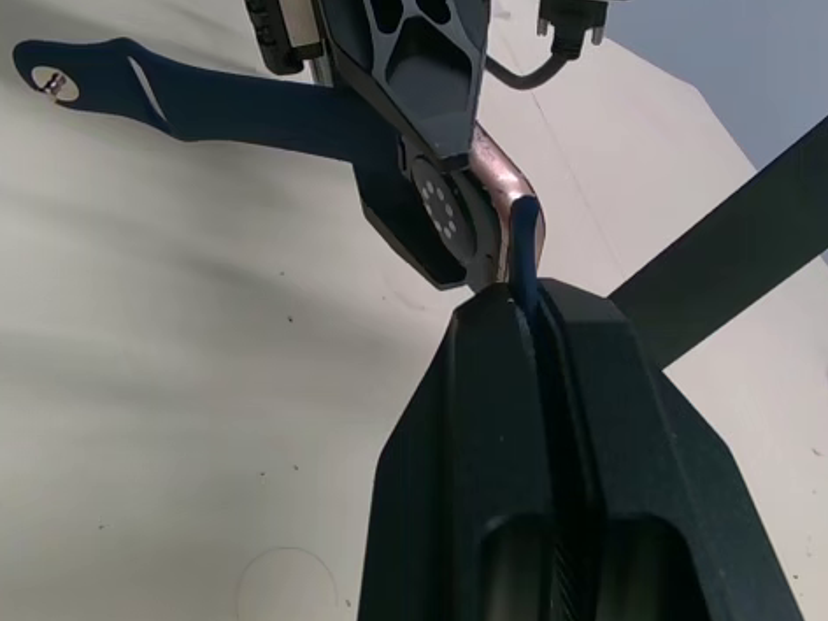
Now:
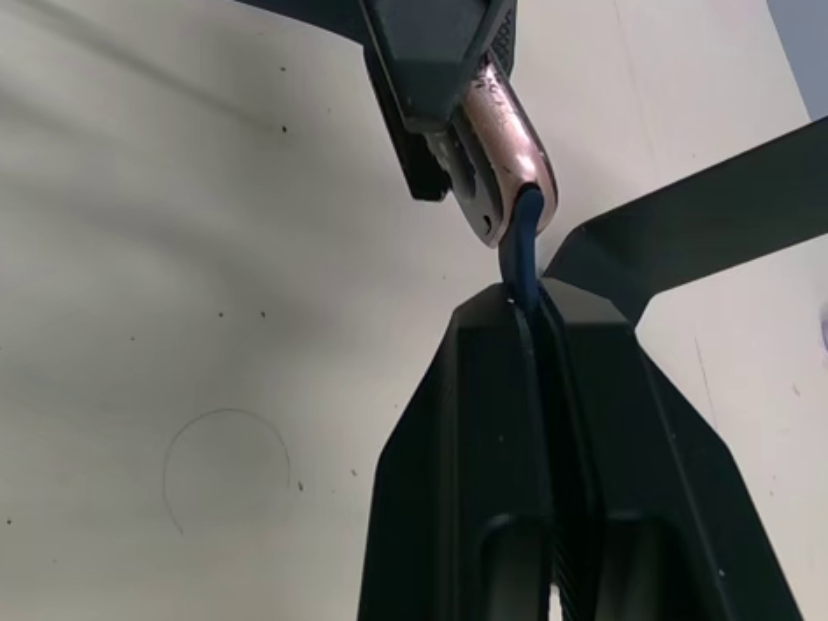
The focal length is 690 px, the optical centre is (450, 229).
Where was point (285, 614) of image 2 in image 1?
out of view
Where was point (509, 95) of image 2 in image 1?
moved
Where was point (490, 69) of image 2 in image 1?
moved
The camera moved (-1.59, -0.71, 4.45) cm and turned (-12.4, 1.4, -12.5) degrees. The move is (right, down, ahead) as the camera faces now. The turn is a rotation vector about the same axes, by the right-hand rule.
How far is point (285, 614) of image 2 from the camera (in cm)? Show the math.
Match in image 1: out of view, so can't triangulate
Depth by eye ≈ 13.6 cm
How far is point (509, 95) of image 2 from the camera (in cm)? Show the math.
Match in image 1: it moved, so can't triangulate
Depth by eye ≈ 9.8 cm
